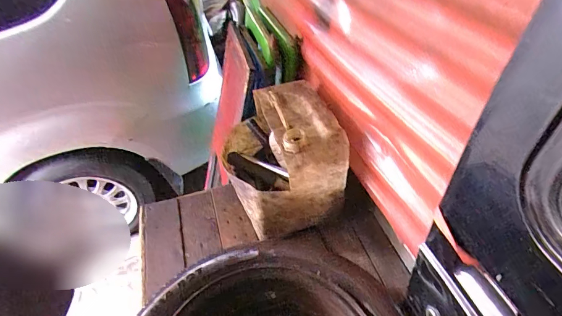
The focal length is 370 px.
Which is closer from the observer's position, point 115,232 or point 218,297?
point 218,297

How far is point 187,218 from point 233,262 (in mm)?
326

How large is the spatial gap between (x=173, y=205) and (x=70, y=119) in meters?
0.710

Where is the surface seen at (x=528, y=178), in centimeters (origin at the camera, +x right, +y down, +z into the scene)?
(24.3, 2.0, 35.8)

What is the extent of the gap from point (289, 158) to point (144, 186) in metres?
1.156

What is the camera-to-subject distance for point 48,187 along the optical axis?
63.60 inches

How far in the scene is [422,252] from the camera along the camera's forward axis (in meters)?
0.572

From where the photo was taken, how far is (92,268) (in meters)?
1.687

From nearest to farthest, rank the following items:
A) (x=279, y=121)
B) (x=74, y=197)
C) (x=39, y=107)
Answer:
(x=279, y=121) → (x=39, y=107) → (x=74, y=197)

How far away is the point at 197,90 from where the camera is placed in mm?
1589

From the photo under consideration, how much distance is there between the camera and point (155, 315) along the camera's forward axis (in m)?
0.668

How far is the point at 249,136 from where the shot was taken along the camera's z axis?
40.46 inches

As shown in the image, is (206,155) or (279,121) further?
(206,155)

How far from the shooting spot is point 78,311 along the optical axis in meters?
1.658

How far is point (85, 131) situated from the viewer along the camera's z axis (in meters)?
1.494

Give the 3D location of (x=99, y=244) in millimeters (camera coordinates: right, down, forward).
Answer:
(-809, 387, 1679)

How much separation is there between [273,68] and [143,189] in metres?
0.924

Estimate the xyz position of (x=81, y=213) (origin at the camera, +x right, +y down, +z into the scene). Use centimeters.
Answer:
(-86.2, 23.9, 163.1)

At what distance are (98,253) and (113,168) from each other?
1.307ft

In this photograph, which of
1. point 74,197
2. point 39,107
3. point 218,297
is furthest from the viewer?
point 74,197

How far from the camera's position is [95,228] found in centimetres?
167.3

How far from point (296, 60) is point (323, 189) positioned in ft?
1.595
